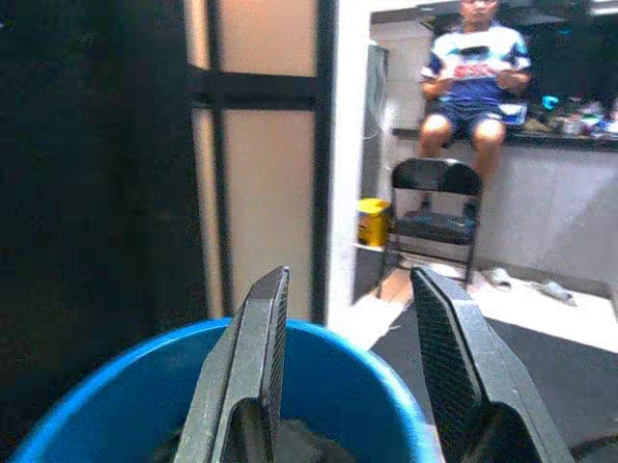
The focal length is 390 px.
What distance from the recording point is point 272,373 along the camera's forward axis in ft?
0.244

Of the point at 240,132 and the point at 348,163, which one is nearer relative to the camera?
the point at 240,132

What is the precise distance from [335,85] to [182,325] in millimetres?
811

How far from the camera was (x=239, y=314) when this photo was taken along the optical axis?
0.275 ft

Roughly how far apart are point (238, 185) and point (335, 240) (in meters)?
0.378

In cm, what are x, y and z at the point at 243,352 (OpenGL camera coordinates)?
(-1.2, -2.4, -7.5)

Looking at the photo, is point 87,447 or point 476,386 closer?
point 476,386

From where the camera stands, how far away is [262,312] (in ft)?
0.271

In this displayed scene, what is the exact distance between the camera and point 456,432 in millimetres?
75

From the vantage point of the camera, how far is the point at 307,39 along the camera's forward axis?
3.287ft

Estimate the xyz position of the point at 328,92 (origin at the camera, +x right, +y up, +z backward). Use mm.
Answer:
(53, 363, -1066)

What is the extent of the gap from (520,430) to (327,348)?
32.4 cm

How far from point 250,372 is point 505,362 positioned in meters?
0.047

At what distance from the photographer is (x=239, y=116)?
95.9cm

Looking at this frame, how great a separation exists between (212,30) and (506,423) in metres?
0.963

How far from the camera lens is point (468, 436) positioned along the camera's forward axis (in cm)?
7.1

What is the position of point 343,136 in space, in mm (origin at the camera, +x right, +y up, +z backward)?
(100, 264, -1158)

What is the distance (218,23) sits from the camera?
876 millimetres

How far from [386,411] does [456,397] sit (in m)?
0.274

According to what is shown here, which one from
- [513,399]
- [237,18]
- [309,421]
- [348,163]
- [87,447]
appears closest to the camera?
[513,399]

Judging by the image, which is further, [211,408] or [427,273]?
[427,273]

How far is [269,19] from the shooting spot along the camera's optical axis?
93.7 cm

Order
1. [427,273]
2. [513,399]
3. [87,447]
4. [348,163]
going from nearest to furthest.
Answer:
[513,399]
[427,273]
[87,447]
[348,163]
